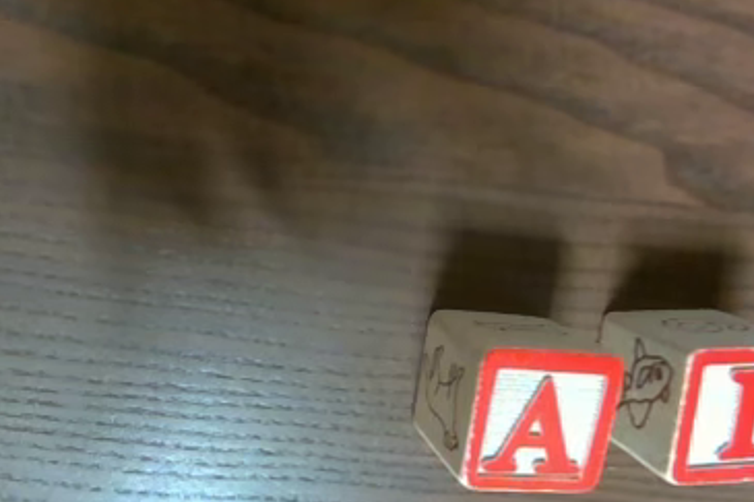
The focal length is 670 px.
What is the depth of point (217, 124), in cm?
13.5
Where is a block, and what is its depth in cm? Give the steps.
Location: (517, 393)
Endpoints: (419, 389), (610, 421)
Size in pixels = sqrt((610 - 419)^2 + (421 - 389)^2) = 194 px
True size ≈ 3.9 cm
Depth = focal length * true size / size in pixels = 670 * 3.9 / 194 = 13.5 cm
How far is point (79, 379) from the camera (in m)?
0.14
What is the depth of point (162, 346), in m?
0.14
